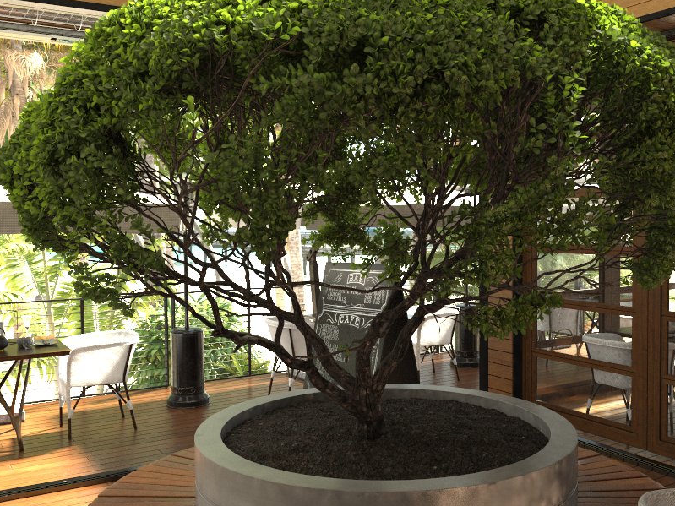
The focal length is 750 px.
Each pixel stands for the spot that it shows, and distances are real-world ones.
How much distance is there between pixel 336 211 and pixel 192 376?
136 inches

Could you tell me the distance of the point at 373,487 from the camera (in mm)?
2485

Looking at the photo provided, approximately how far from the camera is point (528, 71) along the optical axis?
1865 millimetres

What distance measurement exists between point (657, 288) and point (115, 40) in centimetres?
434

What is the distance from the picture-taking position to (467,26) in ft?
6.18

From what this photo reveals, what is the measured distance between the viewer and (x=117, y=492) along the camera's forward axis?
3.40 meters

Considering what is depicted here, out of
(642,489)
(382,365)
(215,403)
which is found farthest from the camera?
(215,403)

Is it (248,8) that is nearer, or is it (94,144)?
(248,8)

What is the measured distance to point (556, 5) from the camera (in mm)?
2147

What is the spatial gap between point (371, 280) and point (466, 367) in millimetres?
3312

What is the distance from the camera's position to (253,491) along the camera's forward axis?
262cm

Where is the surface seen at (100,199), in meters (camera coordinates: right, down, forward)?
(-0.68, -0.15, 2.17)

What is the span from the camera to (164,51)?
198cm

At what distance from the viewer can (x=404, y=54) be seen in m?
1.81

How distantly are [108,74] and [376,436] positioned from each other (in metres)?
1.75

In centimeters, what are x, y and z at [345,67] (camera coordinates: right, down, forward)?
(2, -47, 189)

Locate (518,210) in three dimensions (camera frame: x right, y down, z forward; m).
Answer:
(0.49, -0.11, 2.02)

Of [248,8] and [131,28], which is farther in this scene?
[131,28]

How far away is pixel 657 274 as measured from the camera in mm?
2439

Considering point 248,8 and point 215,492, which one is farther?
point 215,492

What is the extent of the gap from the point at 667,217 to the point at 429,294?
32.3 inches

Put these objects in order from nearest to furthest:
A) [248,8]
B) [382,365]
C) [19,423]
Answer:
[248,8], [382,365], [19,423]

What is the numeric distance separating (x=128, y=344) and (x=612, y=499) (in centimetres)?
422
